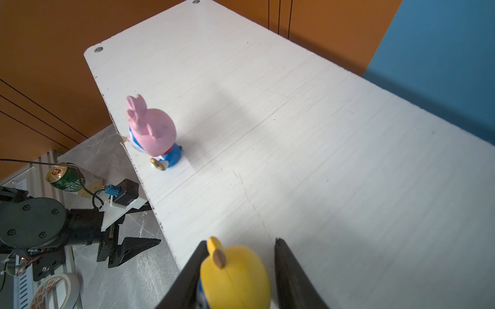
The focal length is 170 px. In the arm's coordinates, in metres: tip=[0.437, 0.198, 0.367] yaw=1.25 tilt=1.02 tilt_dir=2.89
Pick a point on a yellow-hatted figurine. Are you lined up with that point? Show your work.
Yellow-hatted figurine: at (234, 282)
Spot straight below the gripper: (243, 249)
Offset right in the image ≈ 0.001 m
Offset up in the image ≈ -0.011 m
Image right, in the arm's axes = (cos(yaw), sin(yaw)) = (cos(1.25), sin(1.25)) = (0.315, 0.949)
Image up, in the arm's axes = (-sin(yaw), cos(yaw)) = (-0.949, 0.315)
Move = offset right × image right + offset up × image up = 0.001 × (0.315, 0.949) + (-0.011) × (-0.949, 0.315) = (0.011, -0.003) m
New position = tip + move = (0.437, 0.198) + (0.011, -0.003) = (0.448, 0.195) m
Length of the move = √(0.011² + (-0.003)²) = 0.011 m
Lined up (within 0.02 m)? 0.011 < 0.02, so yes
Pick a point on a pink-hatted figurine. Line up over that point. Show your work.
Pink-hatted figurine: at (152, 136)
Spot straight below the gripper: (243, 249)
Offset right in the image ≈ -0.049 m
Offset up in the image ≈ 0.052 m
Image right, in the arm's axes = (cos(yaw), sin(yaw)) = (cos(1.25), sin(1.25)) = (0.315, 0.949)
Image up, in the arm's axes = (-sin(yaw), cos(yaw)) = (-0.949, 0.315)
Move = offset right × image right + offset up × image up = -0.049 × (0.315, 0.949) + 0.052 × (-0.949, 0.315) = (-0.065, -0.030) m
New position = tip + move = (0.437, 0.198) + (-0.065, -0.030) = (0.372, 0.168) m
Length of the move = √((-0.065)² + (-0.030)²) = 0.072 m
Lined up already (within 0.02 m)? 0.072 ≥ 0.02, so no
